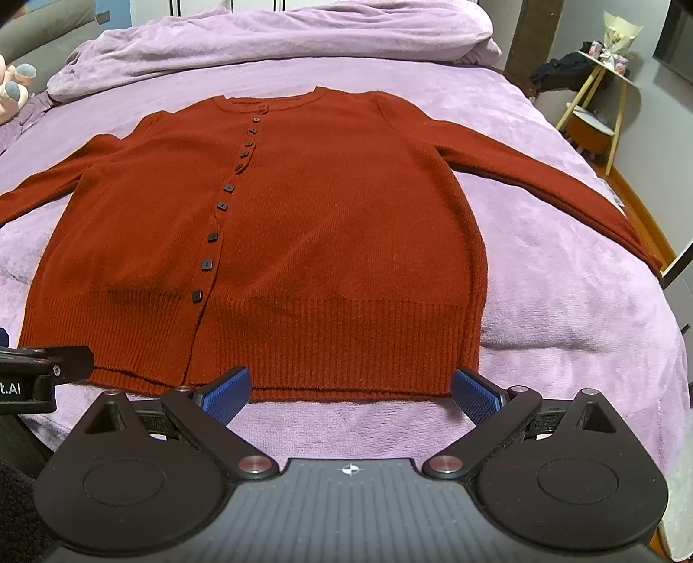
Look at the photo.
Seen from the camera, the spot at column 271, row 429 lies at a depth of 197 millimetres.
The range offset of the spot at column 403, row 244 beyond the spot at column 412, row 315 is 36 millimetres.
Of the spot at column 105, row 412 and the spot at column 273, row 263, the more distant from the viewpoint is the spot at column 273, row 263.
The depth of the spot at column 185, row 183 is 307 millimetres.
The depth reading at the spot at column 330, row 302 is 234 millimetres.
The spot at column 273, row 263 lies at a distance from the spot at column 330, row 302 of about 58 millimetres.
